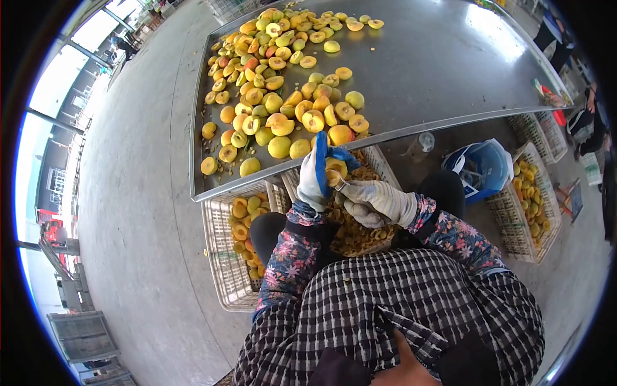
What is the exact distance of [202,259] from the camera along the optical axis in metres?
1.090

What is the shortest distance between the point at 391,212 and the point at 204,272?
48.24 inches

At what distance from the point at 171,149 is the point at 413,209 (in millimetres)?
1902

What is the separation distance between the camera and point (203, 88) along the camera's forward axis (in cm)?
73.9

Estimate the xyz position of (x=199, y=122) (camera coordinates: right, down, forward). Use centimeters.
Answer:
(-49.5, -31.8, 69.1)

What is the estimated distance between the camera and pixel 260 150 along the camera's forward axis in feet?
2.005

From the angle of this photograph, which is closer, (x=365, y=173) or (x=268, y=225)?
(x=268, y=225)

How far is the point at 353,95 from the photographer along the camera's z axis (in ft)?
1.743

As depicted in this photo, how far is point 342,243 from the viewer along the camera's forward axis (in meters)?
0.770

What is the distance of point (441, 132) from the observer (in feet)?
3.181

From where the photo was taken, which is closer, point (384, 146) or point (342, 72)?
point (342, 72)

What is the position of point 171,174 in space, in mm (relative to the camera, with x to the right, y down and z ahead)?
(-1247, -197, 1354)

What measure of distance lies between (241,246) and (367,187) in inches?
32.84

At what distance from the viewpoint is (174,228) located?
122.1cm

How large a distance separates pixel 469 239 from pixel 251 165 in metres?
0.592

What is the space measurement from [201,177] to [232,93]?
38.2 centimetres

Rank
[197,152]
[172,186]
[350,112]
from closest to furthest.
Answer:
1. [350,112]
2. [197,152]
3. [172,186]

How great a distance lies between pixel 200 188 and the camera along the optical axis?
0.639 metres

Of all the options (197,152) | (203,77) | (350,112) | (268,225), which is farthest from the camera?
(203,77)

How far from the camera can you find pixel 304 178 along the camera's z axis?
37.0cm

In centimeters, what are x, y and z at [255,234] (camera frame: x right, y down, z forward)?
(-15.4, 9.5, 47.7)

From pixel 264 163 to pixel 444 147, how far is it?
37.47 inches

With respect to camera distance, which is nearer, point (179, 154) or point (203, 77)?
point (203, 77)
